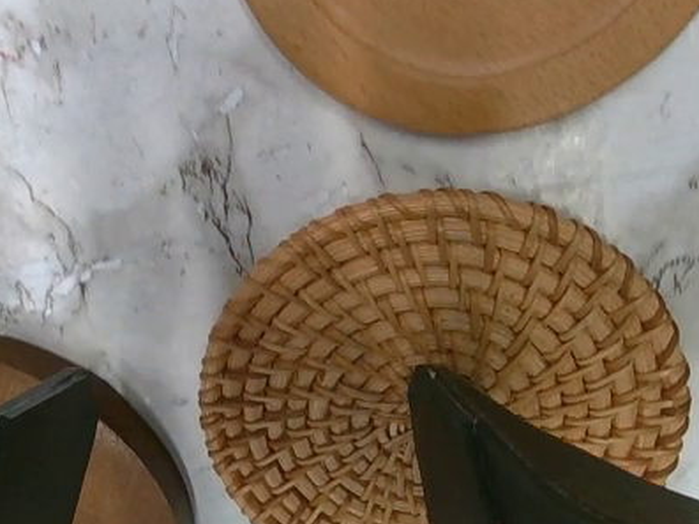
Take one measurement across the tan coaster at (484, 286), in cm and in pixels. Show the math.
Real size: about 10.2 cm
Edges: (230, 490), (638, 271)
Size in pixels = sqrt((638 - 230)^2 + (490 - 271)^2) = 463 px
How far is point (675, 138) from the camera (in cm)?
13.0
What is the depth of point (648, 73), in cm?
12.6
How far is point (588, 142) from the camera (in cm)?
13.2
